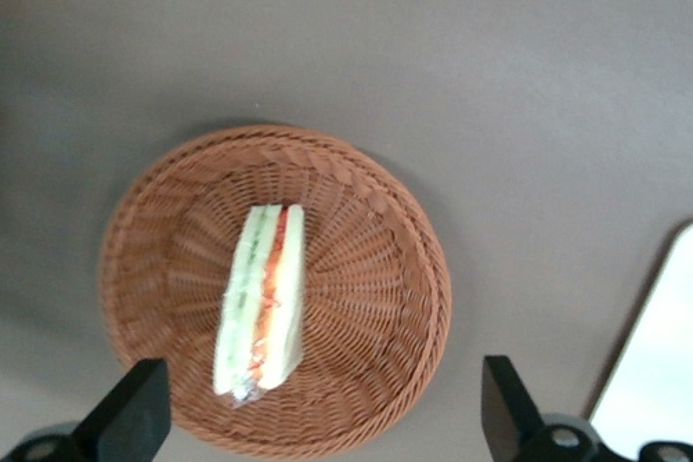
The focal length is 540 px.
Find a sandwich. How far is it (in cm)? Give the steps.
Location: (262, 299)
Edge pixels: (256, 398), (262, 207)
Span in pixels = sqrt((262 - 256)**2 + (398 - 207)**2) = 191 px
Actual span ~ 14.9 cm
Depth = focal length * actual span / span in pixels = 540 * 14.9 / 191 = 42.1 cm
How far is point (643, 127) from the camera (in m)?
0.451
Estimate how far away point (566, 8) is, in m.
0.436
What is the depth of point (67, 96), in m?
0.469
